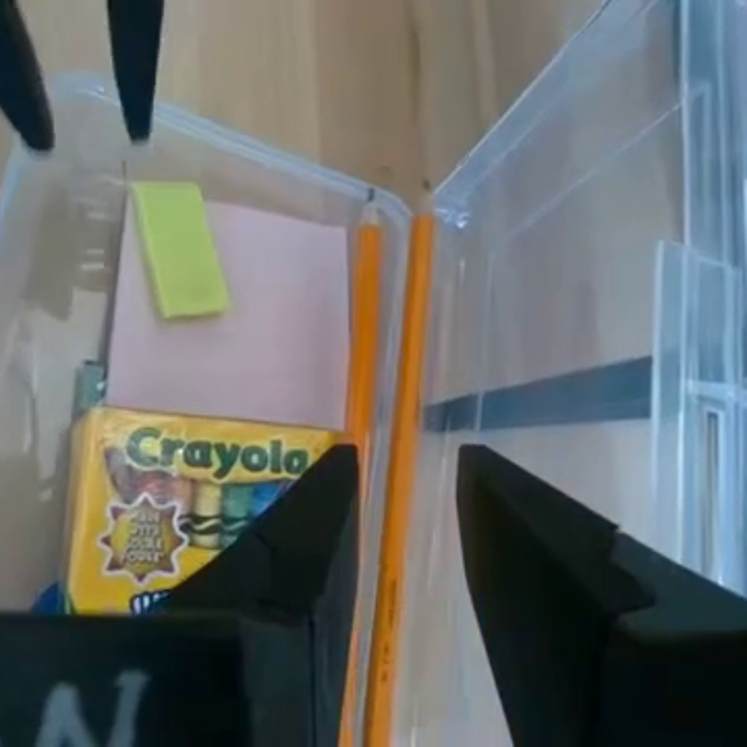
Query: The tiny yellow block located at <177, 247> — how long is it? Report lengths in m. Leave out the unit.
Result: 0.048
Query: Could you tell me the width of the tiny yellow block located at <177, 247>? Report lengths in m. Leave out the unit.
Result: 0.025
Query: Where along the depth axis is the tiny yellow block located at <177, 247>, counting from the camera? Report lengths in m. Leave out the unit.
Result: 0.222
